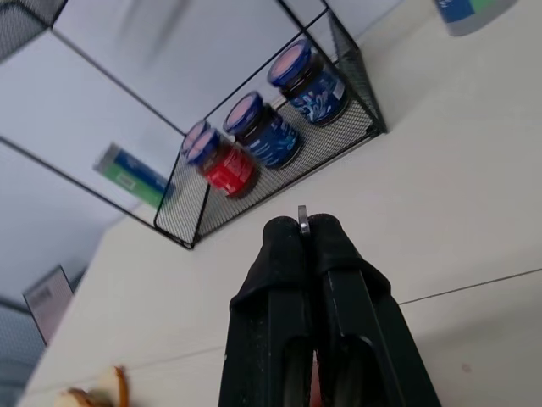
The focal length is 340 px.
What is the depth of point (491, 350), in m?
0.16
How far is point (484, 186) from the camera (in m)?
0.21
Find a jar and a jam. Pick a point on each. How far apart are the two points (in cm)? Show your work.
Jar: pixel (311, 88), depth: about 34.9 cm
Jam: pixel (226, 167), depth: about 40.1 cm
Offset in the image plane: about 12.2 cm
Depth offset = 40.1 - 34.9 = 5.2 cm
Total distance = sqrt(offset in the image plane^2 + depth offset^2) = sqrt(12.2^2 + 5.2^2) = 13.3 cm
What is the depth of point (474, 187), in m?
0.22
